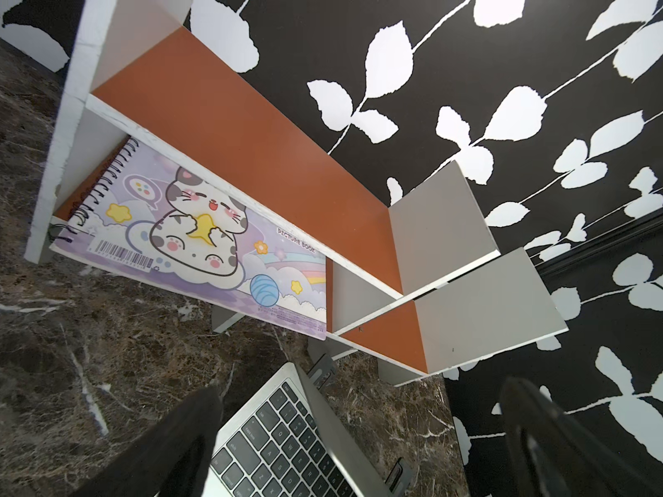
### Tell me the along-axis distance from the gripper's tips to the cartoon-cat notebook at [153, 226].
0.190 meters

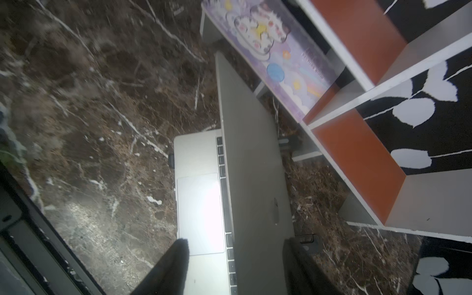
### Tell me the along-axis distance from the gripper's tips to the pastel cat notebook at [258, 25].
0.362 meters

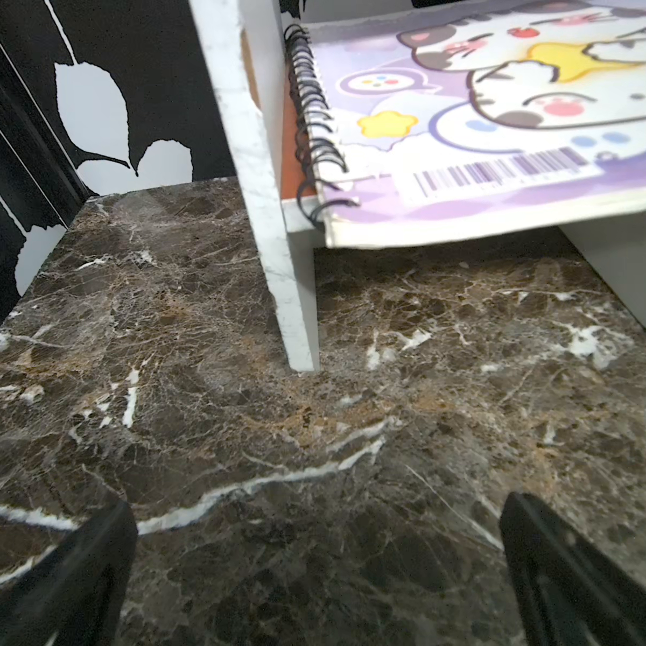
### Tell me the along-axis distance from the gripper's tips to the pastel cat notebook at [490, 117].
0.059 meters

